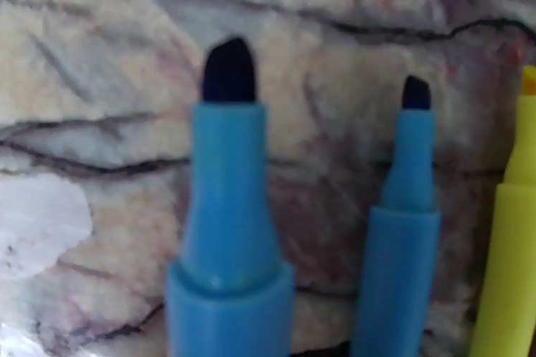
> Would an on-camera flash light the uncapped blue marker located at column 229, row 244 more strongly than the bare blue marker located at column 396, row 244?
yes
> Printed on a clear overhead transparency and flipped over, which side of the bare blue marker located at column 396, row 244 would the uncapped blue marker located at column 229, row 244 show up on, left or right?
right
> Measuring horizontal pixel position from the image's left edge, is the uncapped blue marker located at column 229, row 244 farther from that edge than the bare blue marker located at column 396, row 244?
no
> If the camera were focused on the uncapped blue marker located at column 229, row 244, would switching to the bare blue marker located at column 396, row 244 mean focusing nearer?
no
